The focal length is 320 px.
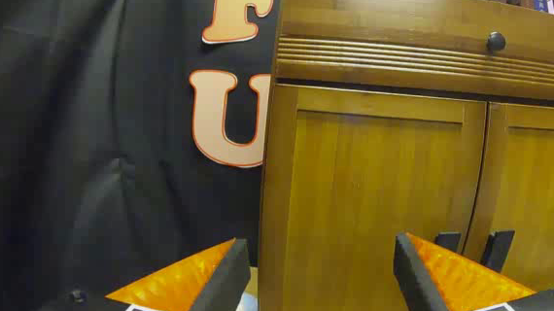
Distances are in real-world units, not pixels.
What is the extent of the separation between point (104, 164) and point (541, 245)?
3.661ft

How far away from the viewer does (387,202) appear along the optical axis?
37.6 centimetres

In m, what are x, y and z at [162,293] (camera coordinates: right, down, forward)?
(-0.045, 0.062, 0.103)

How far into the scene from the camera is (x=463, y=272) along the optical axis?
0.103m

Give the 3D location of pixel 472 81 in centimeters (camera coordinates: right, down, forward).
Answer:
(24.1, -9.6, 31.8)

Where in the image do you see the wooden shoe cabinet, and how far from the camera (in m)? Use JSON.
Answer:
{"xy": [439, 68], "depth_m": 0.326}

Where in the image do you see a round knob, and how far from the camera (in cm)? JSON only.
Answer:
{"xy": [497, 42], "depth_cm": 29.1}

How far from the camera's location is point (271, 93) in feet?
1.253

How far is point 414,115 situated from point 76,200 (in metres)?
0.949

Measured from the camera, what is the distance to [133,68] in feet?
3.079

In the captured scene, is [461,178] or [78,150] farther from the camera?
[78,150]

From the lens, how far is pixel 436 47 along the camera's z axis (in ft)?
1.057

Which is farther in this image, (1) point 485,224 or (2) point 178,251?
(2) point 178,251

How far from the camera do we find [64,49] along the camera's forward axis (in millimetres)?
719

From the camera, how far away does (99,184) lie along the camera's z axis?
889mm

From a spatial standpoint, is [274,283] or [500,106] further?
[274,283]

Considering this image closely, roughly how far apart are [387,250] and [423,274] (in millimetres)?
307

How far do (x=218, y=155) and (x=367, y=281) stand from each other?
0.650 m

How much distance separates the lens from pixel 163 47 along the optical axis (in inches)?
38.23
